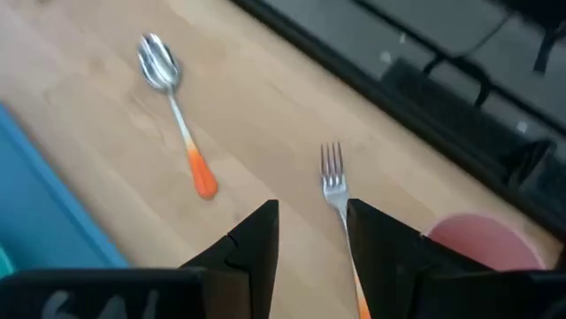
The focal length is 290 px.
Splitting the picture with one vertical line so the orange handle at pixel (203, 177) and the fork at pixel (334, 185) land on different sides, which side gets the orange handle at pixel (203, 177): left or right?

Left.

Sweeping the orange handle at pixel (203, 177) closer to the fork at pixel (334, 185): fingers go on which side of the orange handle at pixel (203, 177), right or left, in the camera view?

Left.

